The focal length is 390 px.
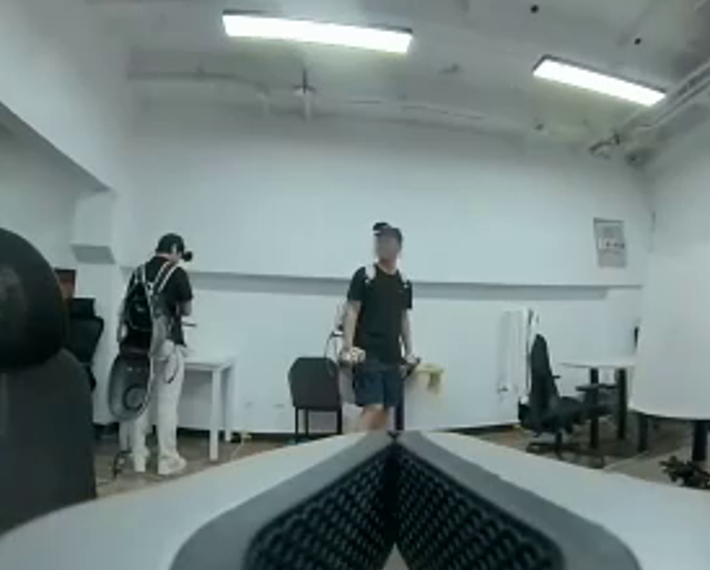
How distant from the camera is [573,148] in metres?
4.018

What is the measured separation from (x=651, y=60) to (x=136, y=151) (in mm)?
5137

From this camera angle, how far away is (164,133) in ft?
11.859

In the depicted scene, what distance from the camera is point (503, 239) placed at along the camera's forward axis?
386.5cm

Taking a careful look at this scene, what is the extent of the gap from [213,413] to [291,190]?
210.7 cm

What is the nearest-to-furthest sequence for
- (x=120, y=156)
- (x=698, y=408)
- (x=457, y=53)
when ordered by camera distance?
(x=698, y=408) < (x=457, y=53) < (x=120, y=156)

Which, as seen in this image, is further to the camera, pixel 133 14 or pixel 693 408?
pixel 133 14

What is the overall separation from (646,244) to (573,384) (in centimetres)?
203.2

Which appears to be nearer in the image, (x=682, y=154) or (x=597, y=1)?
(x=597, y=1)

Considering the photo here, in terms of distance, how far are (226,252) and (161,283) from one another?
3.388 ft

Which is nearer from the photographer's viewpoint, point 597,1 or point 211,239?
point 597,1

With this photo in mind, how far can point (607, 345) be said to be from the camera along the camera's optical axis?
393.5 centimetres

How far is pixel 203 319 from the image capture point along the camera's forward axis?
3639 millimetres

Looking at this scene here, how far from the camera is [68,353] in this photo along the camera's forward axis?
0.527m

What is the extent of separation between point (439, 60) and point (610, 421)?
3.998 m

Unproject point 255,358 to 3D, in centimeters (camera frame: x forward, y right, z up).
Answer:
(366.1, -93.6, -69.8)

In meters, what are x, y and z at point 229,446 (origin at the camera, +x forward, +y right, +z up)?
(3.339, -1.114, -1.433)

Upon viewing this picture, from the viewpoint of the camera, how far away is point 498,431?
3691 mm

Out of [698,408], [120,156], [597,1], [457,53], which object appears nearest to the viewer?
[698,408]

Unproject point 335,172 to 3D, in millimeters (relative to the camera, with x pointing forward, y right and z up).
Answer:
(3749, -205, 1109)

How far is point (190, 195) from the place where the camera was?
3621mm

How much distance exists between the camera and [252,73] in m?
3.258

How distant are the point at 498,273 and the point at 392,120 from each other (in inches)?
77.00
